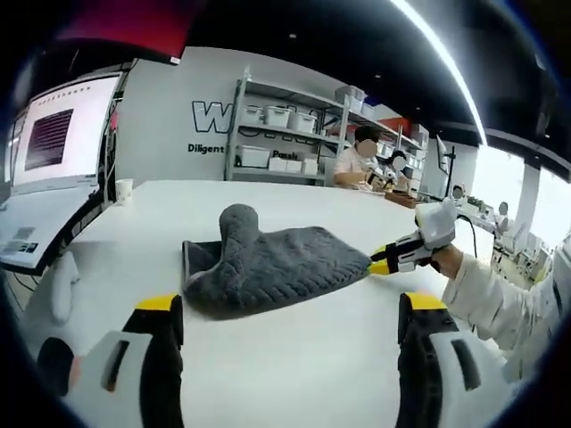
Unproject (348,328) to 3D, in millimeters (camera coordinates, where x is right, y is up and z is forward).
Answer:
(81, -155, 218)

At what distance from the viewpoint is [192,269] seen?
0.857 ft

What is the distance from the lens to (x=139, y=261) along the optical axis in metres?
0.260

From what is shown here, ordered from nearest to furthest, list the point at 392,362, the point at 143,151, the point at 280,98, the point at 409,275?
the point at 392,362 → the point at 409,275 → the point at 143,151 → the point at 280,98

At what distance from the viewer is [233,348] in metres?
0.168

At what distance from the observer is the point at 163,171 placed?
2119 mm

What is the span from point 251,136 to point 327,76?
1.902 meters

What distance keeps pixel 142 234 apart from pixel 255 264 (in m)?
0.298

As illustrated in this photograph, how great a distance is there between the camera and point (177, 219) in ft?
1.520

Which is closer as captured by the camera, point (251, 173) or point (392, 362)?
point (392, 362)

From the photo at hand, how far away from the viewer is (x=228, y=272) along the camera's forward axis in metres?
0.242

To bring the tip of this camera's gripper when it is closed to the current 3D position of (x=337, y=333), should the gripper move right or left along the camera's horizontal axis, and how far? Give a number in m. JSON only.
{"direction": "right", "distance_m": 0.067}

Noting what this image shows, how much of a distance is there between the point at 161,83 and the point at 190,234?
2766mm

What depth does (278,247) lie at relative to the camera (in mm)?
367

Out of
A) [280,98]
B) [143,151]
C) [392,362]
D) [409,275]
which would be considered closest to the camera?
[392,362]

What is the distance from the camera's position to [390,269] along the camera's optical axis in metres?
0.322

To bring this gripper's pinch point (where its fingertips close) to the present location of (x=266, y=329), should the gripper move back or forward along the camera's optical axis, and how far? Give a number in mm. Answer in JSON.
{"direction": "forward", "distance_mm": 81}

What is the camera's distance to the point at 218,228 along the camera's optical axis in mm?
459

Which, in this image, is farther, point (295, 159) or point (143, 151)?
point (295, 159)

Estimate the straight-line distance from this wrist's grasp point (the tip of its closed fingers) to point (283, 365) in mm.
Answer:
117

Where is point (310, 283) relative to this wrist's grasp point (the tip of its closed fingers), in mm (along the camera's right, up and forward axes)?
(34, -53, 150)

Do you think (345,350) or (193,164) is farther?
(193,164)

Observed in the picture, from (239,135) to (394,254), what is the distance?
2481 mm

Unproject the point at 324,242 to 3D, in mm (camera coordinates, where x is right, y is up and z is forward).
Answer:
(77, -58, 410)

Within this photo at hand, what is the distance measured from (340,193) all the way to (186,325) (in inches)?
46.89

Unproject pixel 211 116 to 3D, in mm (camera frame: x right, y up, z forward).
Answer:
(-1073, 1364, 2171)

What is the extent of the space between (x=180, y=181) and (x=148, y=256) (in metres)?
0.791
